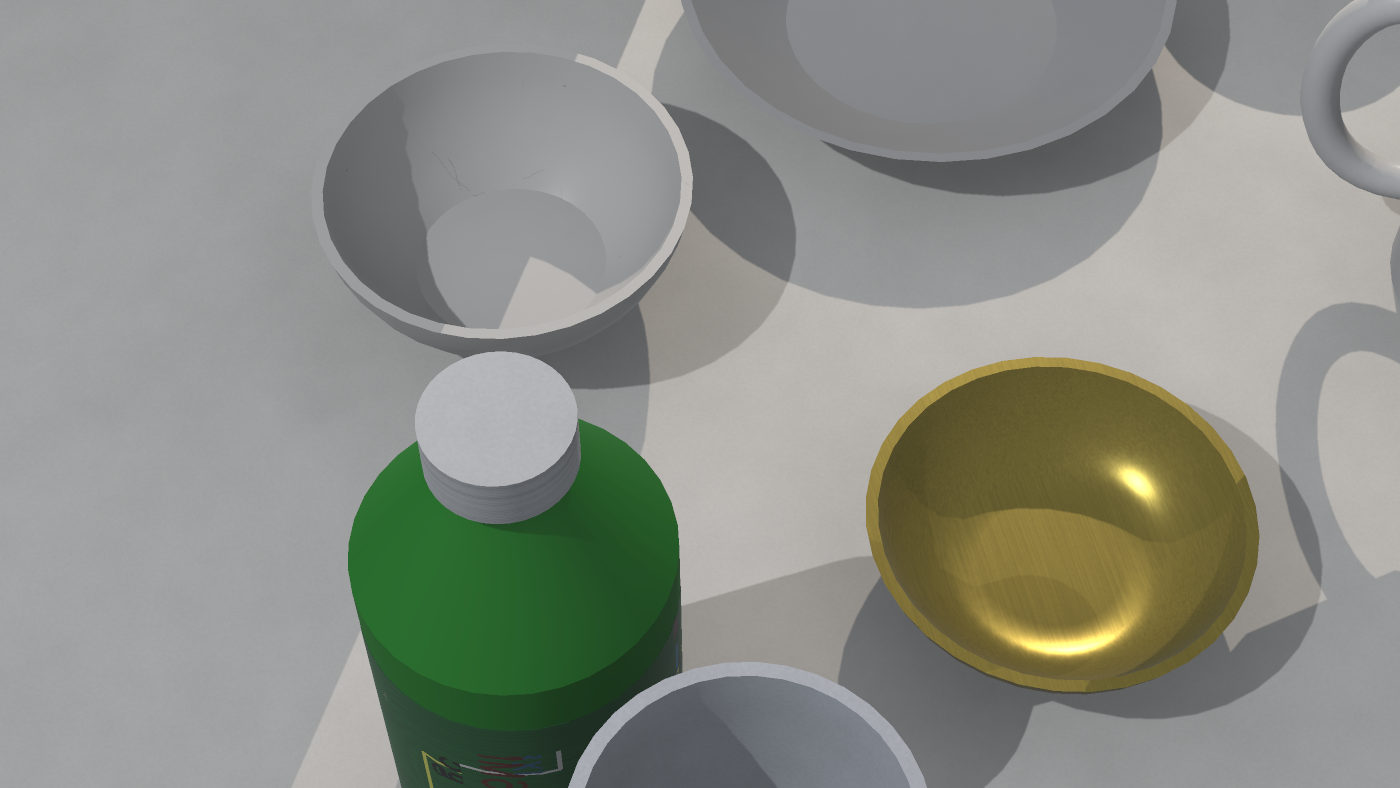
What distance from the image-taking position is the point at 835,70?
67.6 centimetres

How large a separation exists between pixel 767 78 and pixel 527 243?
8.4 cm

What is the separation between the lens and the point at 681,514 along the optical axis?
595mm

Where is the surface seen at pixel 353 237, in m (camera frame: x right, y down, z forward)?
(-0.092, -0.042, 0.621)

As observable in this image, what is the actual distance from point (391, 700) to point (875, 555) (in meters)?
0.136

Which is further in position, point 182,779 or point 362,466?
point 362,466

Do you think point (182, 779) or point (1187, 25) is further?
point (1187, 25)

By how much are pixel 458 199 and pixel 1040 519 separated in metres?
0.185

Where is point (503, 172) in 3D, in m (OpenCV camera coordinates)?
(-0.055, -0.062, 0.651)

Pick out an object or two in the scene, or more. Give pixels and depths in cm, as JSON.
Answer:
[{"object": "bottle", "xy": [511, 580], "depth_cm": 43.9}]

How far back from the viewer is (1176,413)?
1.913ft

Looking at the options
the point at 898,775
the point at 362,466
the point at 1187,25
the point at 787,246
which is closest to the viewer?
the point at 898,775

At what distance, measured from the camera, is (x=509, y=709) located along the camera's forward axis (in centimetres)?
45.3

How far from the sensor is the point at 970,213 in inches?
25.63

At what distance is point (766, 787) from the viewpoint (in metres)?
0.473

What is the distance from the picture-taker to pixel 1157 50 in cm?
65.2

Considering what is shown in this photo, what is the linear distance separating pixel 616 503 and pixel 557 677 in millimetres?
35

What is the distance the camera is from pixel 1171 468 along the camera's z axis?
58.7cm
